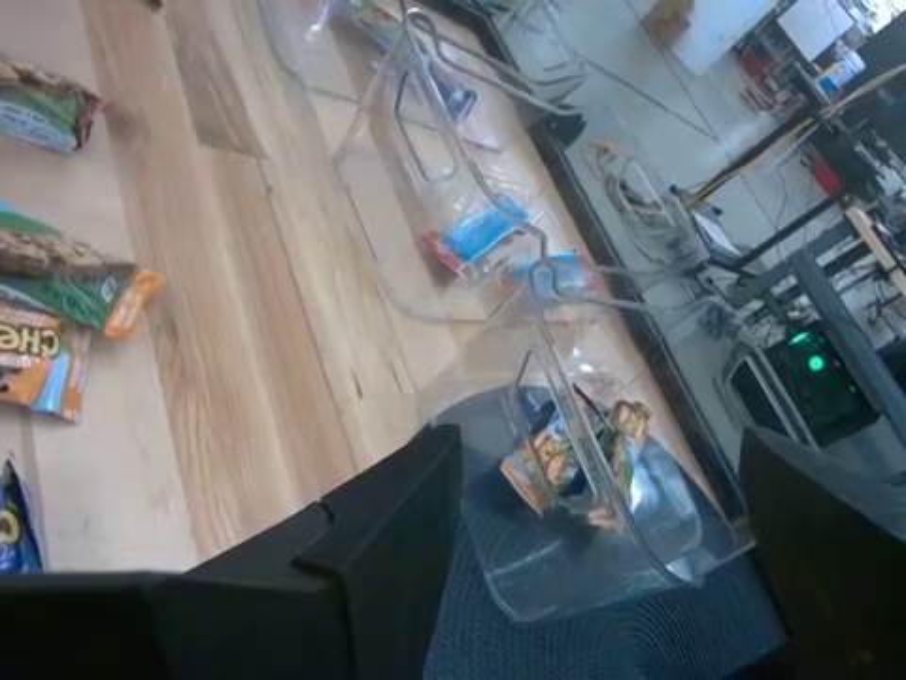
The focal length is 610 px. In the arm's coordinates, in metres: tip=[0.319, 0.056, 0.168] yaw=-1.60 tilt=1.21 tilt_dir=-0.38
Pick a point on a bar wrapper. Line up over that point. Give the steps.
Bar wrapper: at (8, 255)
Where the gripper would land: (208, 660)
Offset right in the image: about -0.119 m
Offset up in the image: about 0.116 m
Image right, in the arm's axes = (cos(yaw), sin(yaw)) = (cos(-1.60), sin(-1.60)) = (-0.029, -1.000)
Image up, in the arm's axes = (-sin(yaw), cos(yaw)) = (1.000, -0.029)
Move = offset right * image right + offset up * image up = -0.119 * (-0.029, -1.000) + 0.116 * (1.000, -0.029) = (0.119, 0.116) m
New position = tip + move = (0.319, 0.056) + (0.119, 0.116) = (0.438, 0.172) m
Length of the move = sqrt(0.119^2 + 0.116^2) = 0.166 m
Lined up before the move (within 0.02 m)? 0.166 >= 0.02, so no
